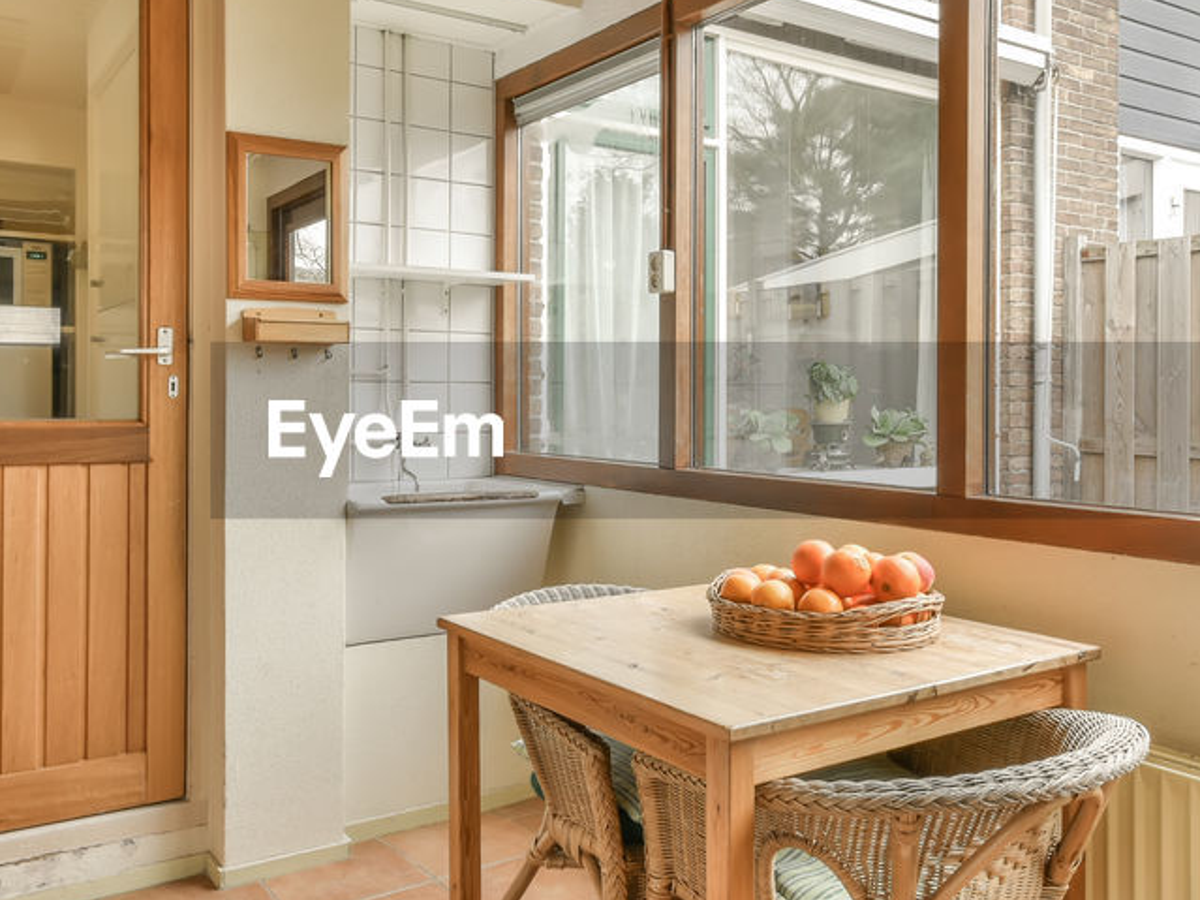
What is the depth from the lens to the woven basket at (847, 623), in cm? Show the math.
Edge pixels: (710, 610), (941, 625)
Physical span across the line of sight ≈ 38.5 cm
Apparent span = √((941 − 710)² + (625 − 610)²) = 231 px
Focal length ≈ 1080 px
Distance from the camera = focal length × physical span ÷ apparent span = 1080 × 38.5 ÷ 231 = 180.0 cm
